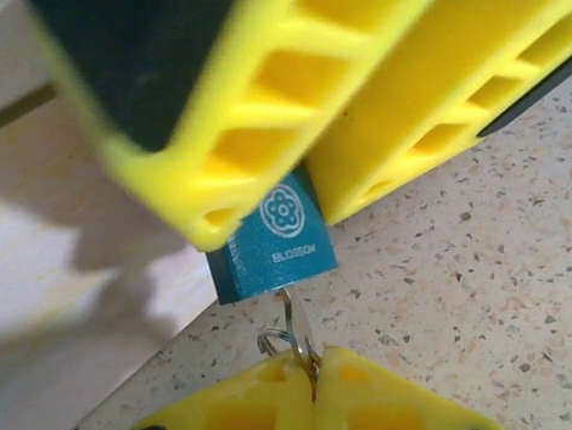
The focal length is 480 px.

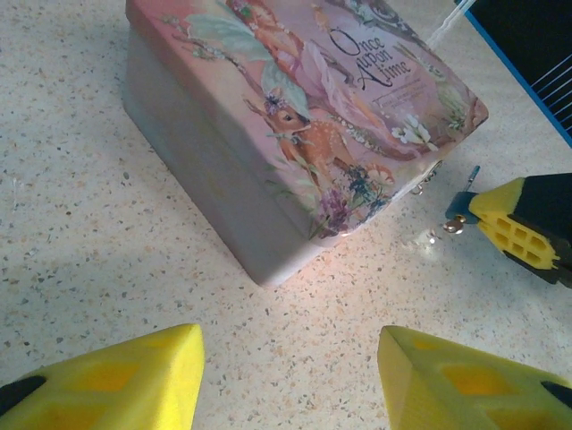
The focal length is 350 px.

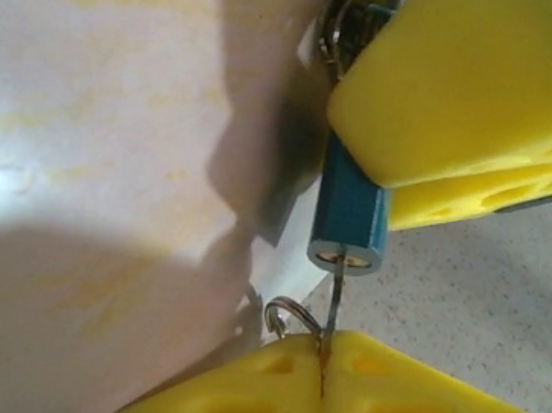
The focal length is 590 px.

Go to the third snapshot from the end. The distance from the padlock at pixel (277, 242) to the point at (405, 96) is 3.1 cm.
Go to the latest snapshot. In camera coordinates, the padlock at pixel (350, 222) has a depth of 8.0 cm.
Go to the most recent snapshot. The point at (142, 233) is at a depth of 7.4 cm.
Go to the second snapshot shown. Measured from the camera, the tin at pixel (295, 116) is 18.7 cm away.
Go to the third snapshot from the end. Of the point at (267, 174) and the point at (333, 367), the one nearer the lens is the point at (267, 174).
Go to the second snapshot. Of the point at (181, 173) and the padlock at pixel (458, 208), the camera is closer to the point at (181, 173).
